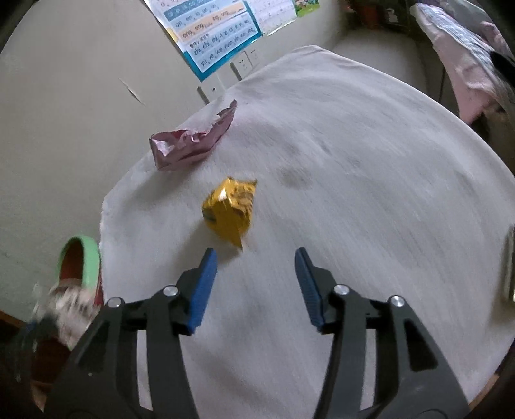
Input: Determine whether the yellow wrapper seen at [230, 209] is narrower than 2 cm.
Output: no
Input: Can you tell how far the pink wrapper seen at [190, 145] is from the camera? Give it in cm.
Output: 21.5
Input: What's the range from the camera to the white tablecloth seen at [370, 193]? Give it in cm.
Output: 14.6
